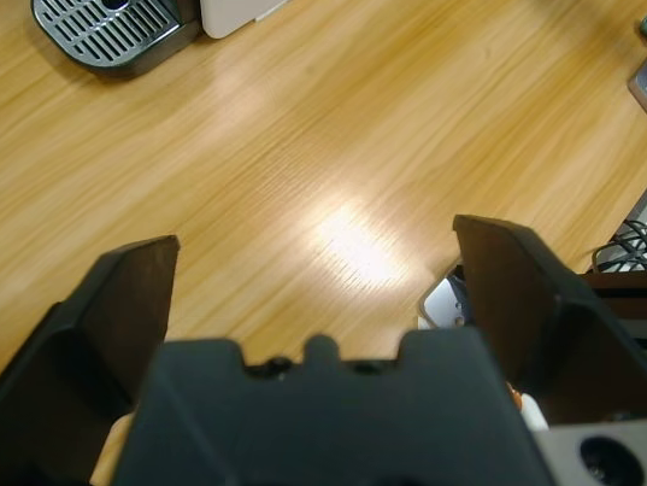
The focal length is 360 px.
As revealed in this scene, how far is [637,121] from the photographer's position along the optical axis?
0.414 metres

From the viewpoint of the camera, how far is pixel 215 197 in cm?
28.0

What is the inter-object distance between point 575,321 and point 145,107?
0.300 metres

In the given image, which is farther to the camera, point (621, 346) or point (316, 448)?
point (621, 346)

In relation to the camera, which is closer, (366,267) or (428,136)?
(366,267)

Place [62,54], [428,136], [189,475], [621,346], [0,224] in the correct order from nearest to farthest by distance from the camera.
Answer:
[189,475]
[621,346]
[0,224]
[62,54]
[428,136]

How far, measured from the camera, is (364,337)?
0.974 ft

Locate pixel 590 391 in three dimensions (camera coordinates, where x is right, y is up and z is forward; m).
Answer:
(0.053, -0.029, 0.071)

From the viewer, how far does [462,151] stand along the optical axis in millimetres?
347

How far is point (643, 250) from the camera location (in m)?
0.375

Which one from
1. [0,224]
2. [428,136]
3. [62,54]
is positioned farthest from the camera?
[428,136]

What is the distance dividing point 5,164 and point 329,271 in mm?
248

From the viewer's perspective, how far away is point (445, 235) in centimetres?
33.1

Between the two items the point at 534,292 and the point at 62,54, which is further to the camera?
the point at 62,54

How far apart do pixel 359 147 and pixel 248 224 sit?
0.392 ft

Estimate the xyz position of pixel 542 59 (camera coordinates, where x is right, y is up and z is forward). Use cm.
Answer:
(22.8, 19.0, 38.9)

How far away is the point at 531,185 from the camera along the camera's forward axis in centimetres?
36.4

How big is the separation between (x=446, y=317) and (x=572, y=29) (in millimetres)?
353

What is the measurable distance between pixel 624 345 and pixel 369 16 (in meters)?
0.355

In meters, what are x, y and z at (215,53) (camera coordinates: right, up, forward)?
(-0.088, 0.153, 0.296)

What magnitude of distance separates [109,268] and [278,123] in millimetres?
243

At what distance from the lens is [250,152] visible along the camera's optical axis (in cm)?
29.3

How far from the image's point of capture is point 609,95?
1.339 feet
